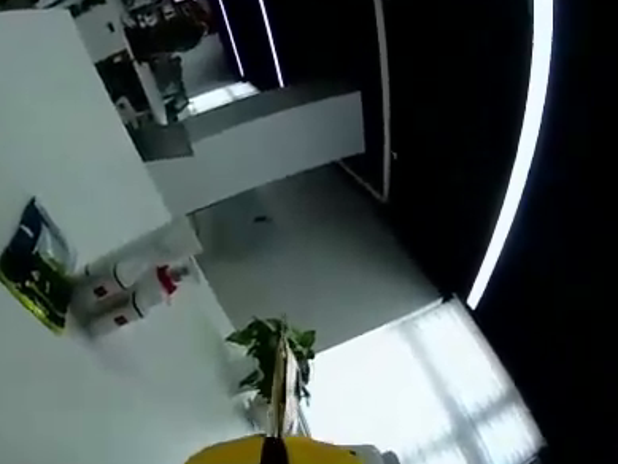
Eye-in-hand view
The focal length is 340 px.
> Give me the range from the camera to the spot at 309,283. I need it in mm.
3220 mm.
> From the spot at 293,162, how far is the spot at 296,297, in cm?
133.1 cm.
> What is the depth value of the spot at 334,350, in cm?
276.5 cm.
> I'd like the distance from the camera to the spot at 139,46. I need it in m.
1.977 m.
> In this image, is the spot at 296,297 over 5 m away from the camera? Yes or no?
No.
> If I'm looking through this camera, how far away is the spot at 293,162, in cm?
332.8 cm.
